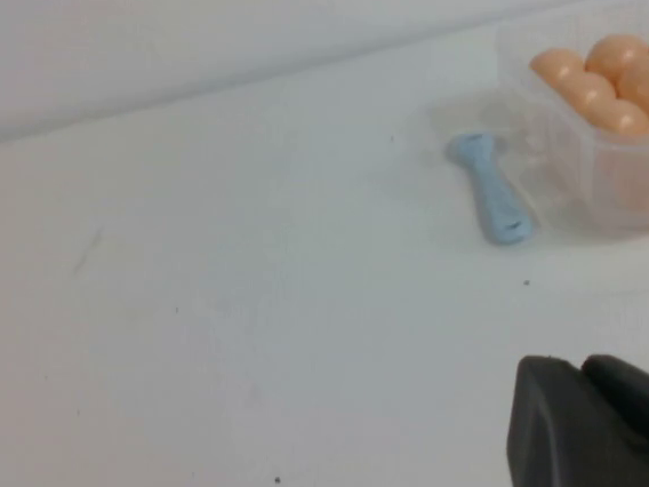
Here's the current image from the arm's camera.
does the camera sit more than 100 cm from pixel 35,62 no
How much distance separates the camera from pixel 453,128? 59.6 cm
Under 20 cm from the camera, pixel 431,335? no
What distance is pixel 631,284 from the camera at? 36.9 cm
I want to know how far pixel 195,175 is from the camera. 65.0 cm
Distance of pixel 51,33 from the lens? 79.8 cm
